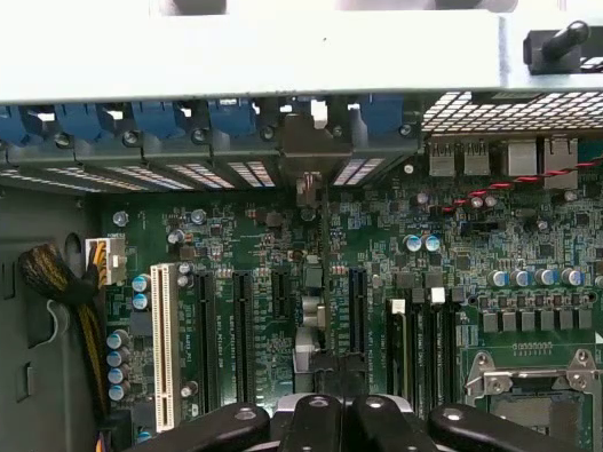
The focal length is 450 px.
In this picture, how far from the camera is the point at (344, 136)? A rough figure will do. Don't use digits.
Thirteen centimetres
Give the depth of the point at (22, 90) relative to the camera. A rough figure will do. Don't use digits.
Nine centimetres
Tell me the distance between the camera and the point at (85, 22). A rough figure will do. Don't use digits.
Nine centimetres
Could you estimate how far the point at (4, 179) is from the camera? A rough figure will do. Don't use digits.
Sixteen centimetres
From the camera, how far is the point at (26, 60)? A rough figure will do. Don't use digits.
Nine centimetres
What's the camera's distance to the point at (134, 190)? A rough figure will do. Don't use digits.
Twenty-three centimetres
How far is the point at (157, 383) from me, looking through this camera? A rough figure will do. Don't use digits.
Twenty-three centimetres
